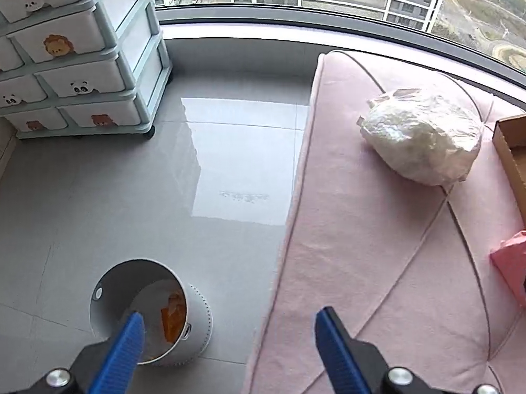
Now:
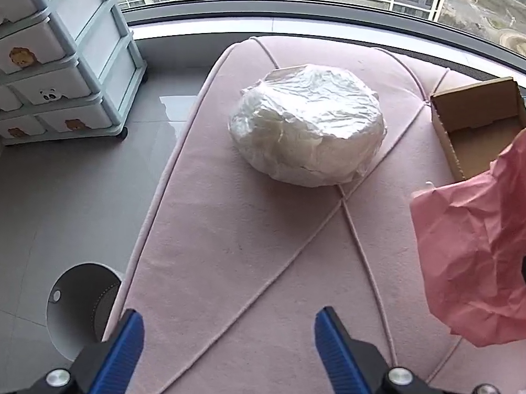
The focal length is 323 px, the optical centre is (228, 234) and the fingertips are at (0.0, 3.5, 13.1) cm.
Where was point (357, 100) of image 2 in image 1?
[466, 122]
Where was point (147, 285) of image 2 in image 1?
[306, 267]
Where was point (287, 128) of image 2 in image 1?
[438, 139]
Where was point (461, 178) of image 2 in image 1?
[524, 189]
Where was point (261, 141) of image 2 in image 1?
[412, 147]
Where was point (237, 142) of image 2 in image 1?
[385, 144]
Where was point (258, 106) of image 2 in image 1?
[412, 118]
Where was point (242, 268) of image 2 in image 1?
[386, 250]
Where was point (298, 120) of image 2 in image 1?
[446, 134]
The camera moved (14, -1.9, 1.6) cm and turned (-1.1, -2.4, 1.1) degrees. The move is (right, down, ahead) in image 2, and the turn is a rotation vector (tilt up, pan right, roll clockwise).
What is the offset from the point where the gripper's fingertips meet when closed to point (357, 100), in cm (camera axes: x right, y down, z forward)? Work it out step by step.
Same point in image 1: (466, 122)
Lens distortion: too large to triangulate
Depth: about 20.0 cm
Right of the camera: about 9.1 cm
Down from the camera: about -9.5 cm
Offset = (right, down, depth) - fingertips = (9.1, -9.5, 20.0) - (0.0, 3.5, 13.1) = (9.1, -13.0, 6.9) cm
Would closing now pinch that exact spot? no
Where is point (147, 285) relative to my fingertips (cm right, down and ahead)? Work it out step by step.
Same point in image 1: (306, 267)
Lens distortion: small
Without the rotation = (306, 267) rotated by (1.1, 2.4, -1.1) degrees = (321, 259)
Disparity in x = 321 - 147 = 174 px
Pixels from centre = 321 - 228 = 93 px
Depth = (focal length * move right - pixels from centre * move ahead) / disparity = (323 * 14 - 93 * 1.6) / 174 = (4522 - 148.8) / 174 = 4373.2 / 174 = 25.1 cm
Right of the camera: about -6.5 cm
Down from the camera: about 4.1 cm
Offset = (right, down, depth) - fingertips = (-6.5, 4.1, 25.1) - (0.0, 3.5, 13.1) = (-6.5, 0.6, 12.0) cm
Would closing now pinch that exact spot? no
